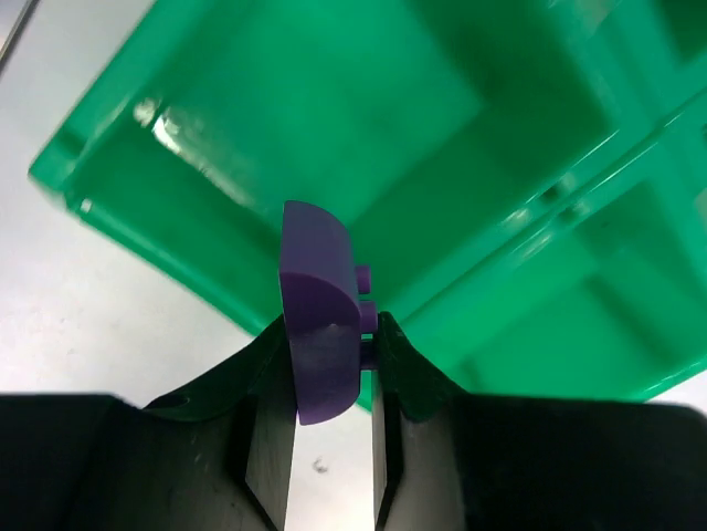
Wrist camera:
Operator: hey which is further back, the spot at (336, 365) or the spot at (355, 51)
Robot: spot at (355, 51)
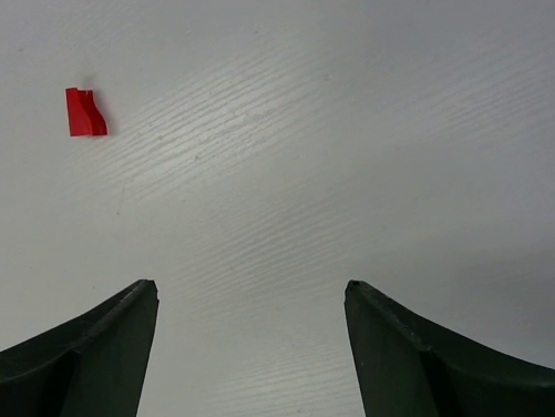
Operator: hey which is further back, the spot at (42, 393) or the spot at (248, 339)
Robot: spot at (248, 339)
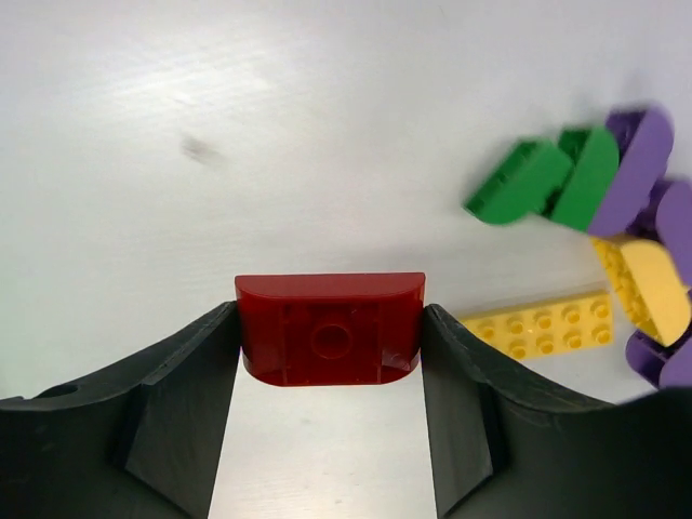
Operator: hey which is further back, the spot at (452, 132) or the dark red brick near (330, 330)
Robot: spot at (452, 132)
